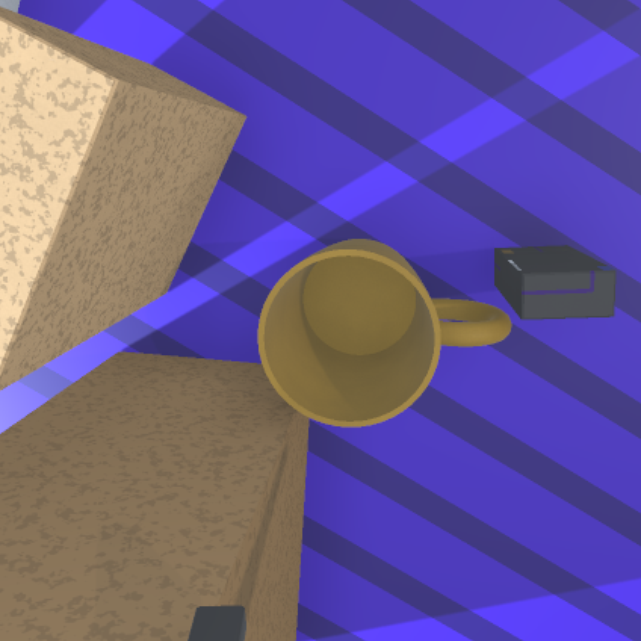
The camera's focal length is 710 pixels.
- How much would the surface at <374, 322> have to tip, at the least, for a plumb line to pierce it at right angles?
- ~0°
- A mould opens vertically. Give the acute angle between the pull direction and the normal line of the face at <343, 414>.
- ~86°
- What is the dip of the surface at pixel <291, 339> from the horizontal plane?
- ~86°
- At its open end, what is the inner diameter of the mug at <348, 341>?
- ~6.7 centimeters
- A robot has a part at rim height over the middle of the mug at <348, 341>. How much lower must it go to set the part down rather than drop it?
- ~8.2 centimeters
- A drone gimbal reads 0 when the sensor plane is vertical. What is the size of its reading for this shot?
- ~76°
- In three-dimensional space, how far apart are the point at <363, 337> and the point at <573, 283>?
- ~12.2 centimeters
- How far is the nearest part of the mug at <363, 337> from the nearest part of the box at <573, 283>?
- ~0.4 centimeters
